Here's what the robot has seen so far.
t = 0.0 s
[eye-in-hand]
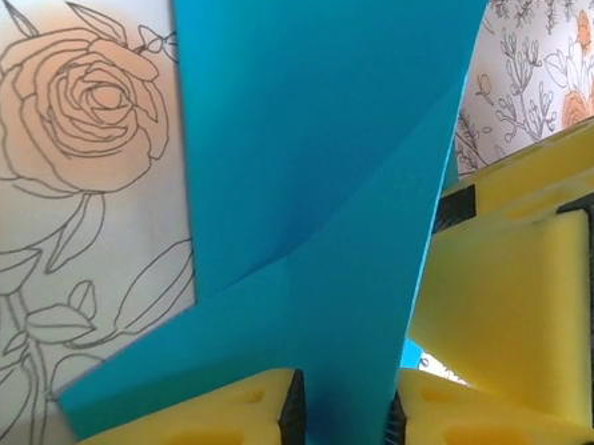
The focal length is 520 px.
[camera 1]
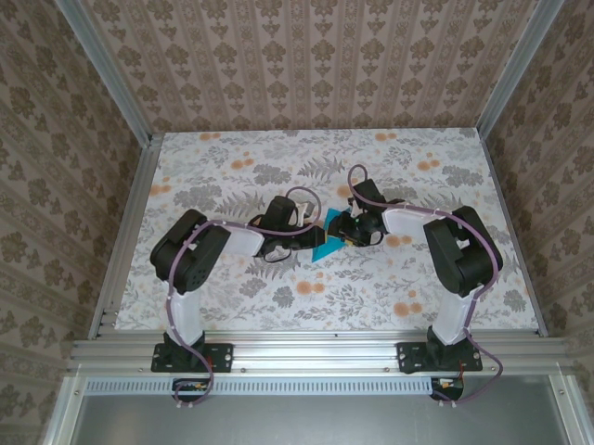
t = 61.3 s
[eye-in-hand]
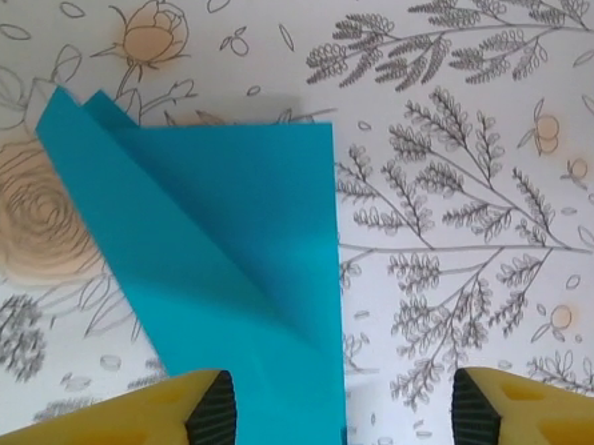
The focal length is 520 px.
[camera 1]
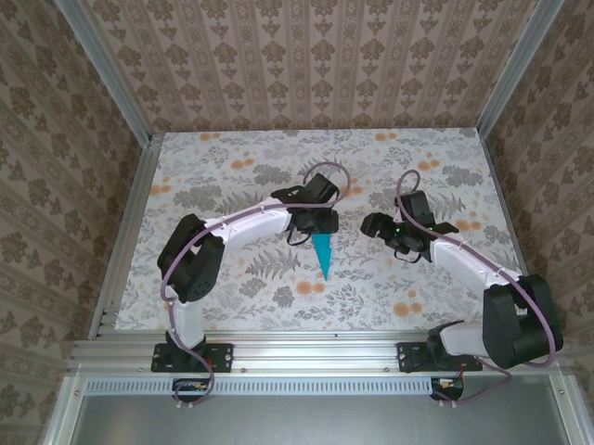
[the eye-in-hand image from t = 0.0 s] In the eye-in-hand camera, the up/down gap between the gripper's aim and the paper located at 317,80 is 0.049 m up.
